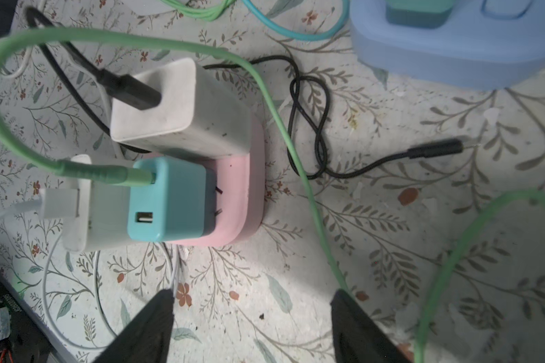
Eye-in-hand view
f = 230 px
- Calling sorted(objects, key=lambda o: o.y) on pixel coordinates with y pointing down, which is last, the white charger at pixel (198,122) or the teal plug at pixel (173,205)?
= the teal plug
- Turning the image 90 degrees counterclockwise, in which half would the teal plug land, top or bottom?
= bottom
